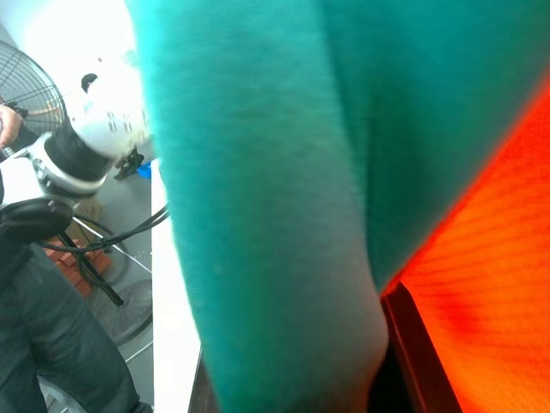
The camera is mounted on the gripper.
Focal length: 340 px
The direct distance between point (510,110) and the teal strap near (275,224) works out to 55 millimeters.
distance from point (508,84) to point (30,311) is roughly 812 millimeters
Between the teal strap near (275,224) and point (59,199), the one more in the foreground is the teal strap near (275,224).
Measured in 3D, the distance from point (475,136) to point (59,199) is 324 millimeters.
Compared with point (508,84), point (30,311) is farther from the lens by 585 millimeters.
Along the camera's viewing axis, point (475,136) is 66 millimeters out.
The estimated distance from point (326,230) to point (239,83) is 27 millimeters.
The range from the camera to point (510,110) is 68 millimeters.
